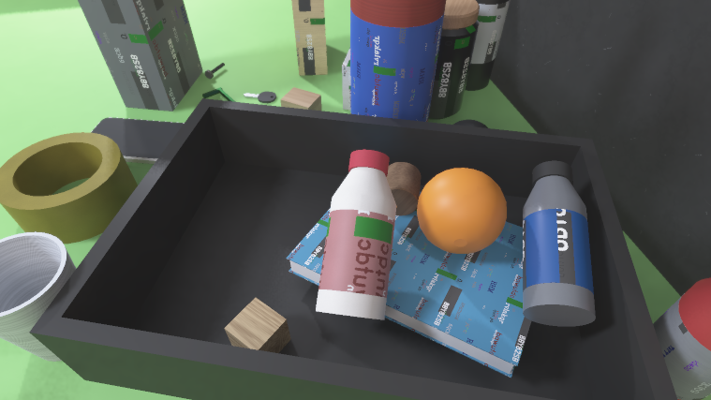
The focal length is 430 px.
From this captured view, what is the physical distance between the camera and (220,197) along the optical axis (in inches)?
17.54

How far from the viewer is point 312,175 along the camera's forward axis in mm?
469

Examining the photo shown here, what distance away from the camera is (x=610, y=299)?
0.301 m

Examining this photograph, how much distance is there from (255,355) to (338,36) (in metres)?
0.575

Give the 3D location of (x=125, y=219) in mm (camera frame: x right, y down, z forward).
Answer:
(-174, 15, 328)

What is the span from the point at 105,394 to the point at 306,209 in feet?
0.732

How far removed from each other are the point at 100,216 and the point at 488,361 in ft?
1.185

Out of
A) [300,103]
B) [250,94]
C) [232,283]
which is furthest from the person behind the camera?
[250,94]

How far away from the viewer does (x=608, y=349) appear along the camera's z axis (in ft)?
0.966

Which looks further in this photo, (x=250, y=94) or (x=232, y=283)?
(x=250, y=94)

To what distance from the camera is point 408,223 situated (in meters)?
0.383

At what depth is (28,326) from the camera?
0.281 metres

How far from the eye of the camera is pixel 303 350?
1.086 feet

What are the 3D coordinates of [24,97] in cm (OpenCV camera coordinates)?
(-43.6, -13.4, 57.5)

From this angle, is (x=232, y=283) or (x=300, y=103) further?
(x=300, y=103)

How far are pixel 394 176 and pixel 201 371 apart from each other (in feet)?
0.698

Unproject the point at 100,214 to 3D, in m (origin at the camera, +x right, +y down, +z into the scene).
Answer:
(-0.237, 0.013, 0.404)

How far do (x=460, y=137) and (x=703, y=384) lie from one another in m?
0.255

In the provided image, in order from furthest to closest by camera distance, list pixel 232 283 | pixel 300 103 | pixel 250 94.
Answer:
pixel 250 94 > pixel 300 103 > pixel 232 283

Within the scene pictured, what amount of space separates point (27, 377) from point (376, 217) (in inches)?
11.17

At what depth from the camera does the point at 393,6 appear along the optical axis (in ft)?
1.195

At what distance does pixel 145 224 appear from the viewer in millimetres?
349
